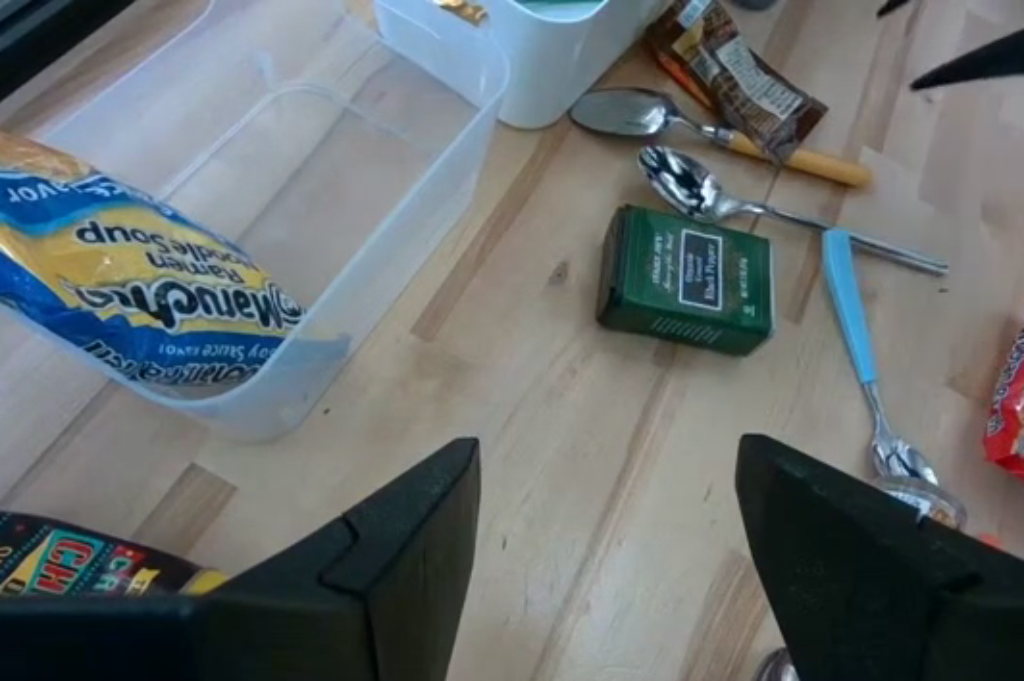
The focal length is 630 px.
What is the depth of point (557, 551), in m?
0.270
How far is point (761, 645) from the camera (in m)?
0.271
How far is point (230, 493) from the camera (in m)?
0.254
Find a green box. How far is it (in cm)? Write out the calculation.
Pixel: (688, 289)
Opposite edges: (602, 263), (772, 299)
Span in the image = sqrt((772 - 602)^2 + (299 - 263)^2) = 174 px
True span: about 8.5 cm
Depth = focal length * true span / span in the image = 630 * 8.5 / 174 = 30.8 cm
